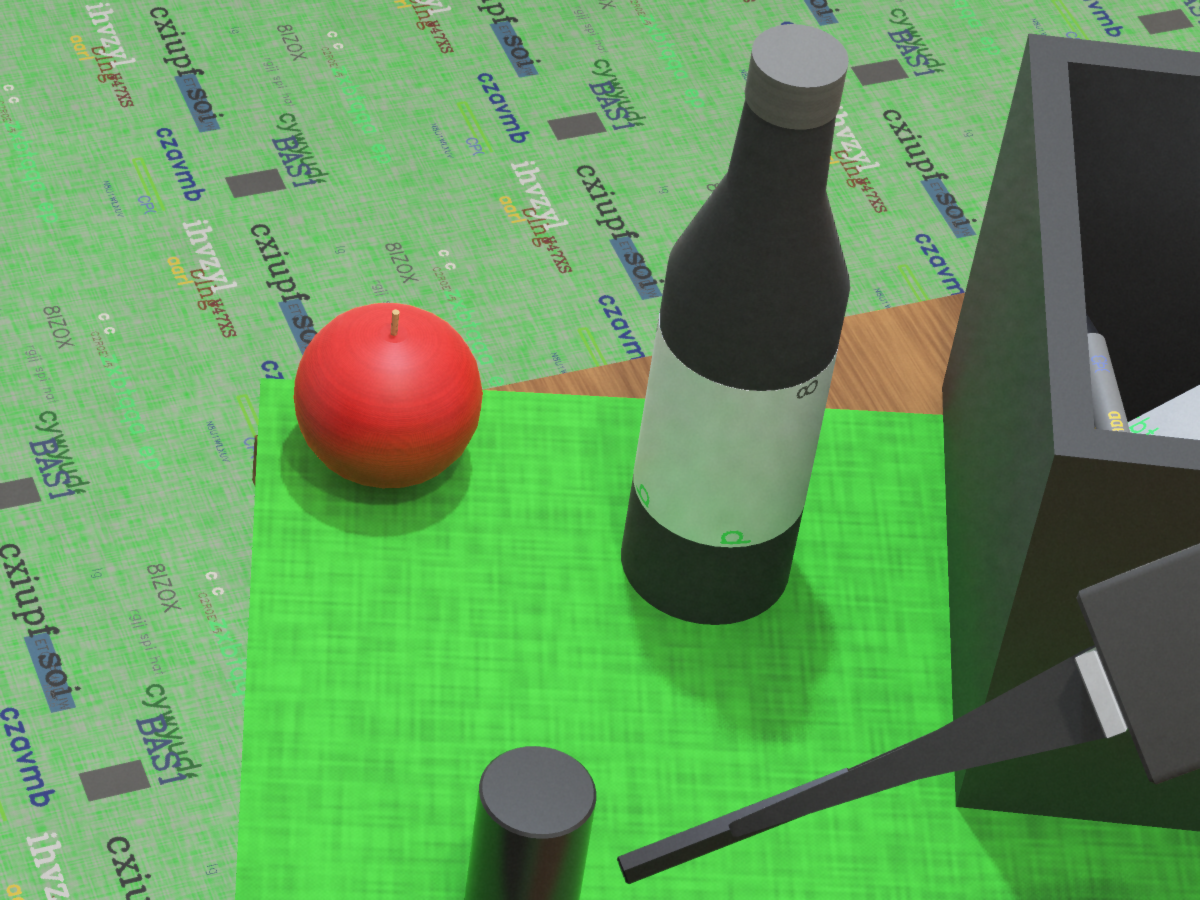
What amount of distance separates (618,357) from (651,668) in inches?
56.45

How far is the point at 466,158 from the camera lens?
281.3 centimetres

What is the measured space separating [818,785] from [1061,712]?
0.230ft

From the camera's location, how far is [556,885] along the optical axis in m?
1.137

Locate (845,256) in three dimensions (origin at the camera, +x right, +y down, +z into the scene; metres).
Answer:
(0.186, -0.147, 2.781)

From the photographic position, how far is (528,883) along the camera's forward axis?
1.133 m

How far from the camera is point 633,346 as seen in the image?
8.820 feet

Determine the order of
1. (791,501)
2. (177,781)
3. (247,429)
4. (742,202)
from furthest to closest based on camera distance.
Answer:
(247,429), (177,781), (791,501), (742,202)

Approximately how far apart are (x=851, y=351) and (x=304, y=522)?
0.227 metres

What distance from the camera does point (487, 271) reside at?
8.949ft

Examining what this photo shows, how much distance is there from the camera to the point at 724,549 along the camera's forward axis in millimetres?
1241

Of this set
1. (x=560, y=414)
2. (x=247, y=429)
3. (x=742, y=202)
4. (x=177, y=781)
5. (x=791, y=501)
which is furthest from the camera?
(x=247, y=429)

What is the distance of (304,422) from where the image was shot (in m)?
1.273

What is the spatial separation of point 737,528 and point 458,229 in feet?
5.060

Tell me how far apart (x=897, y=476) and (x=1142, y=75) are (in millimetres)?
180

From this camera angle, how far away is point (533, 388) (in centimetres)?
134.4

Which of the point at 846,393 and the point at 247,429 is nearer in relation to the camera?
the point at 846,393

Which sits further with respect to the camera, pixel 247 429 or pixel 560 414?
pixel 247 429

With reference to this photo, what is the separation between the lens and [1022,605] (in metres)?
1.151

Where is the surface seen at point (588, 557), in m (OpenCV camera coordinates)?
(-0.004, 0.038, 1.285)

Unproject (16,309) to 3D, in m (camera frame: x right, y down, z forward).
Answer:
(-0.422, -0.101, 2.647)

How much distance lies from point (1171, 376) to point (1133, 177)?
3.87 inches
